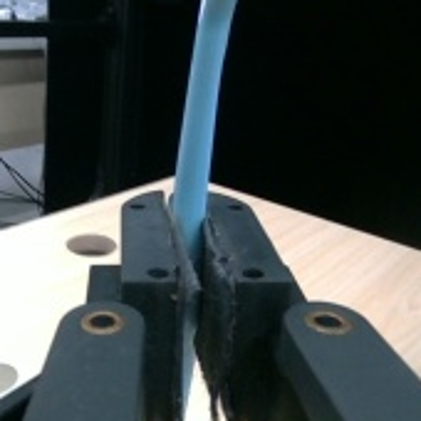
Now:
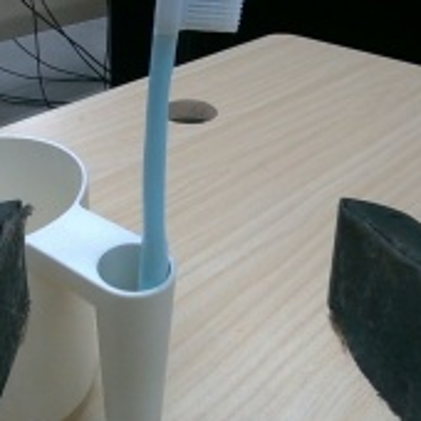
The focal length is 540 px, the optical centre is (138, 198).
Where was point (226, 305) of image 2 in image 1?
hidden
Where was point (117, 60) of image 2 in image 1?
[50, 185]
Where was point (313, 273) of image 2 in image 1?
hidden
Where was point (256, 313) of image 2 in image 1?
out of view
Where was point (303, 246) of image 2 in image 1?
hidden
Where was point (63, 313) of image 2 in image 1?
out of view
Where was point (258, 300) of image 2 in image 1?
hidden
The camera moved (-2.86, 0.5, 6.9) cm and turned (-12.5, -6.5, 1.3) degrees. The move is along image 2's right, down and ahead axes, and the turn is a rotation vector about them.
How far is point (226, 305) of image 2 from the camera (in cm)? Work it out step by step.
Same point in image 1: hidden, so can't triangulate
Depth ≈ 26.8 cm
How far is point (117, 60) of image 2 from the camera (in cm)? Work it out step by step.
Same point in image 1: (50, 185)
Lens distortion: small
With the camera's turn undone = (50, 185) rotated by (12.5, 6.5, -1.3) degrees = (109, 67)
Disparity in x = 109 - 117 = -8 px, too small to triangulate
Depth ≈ 152.3 cm
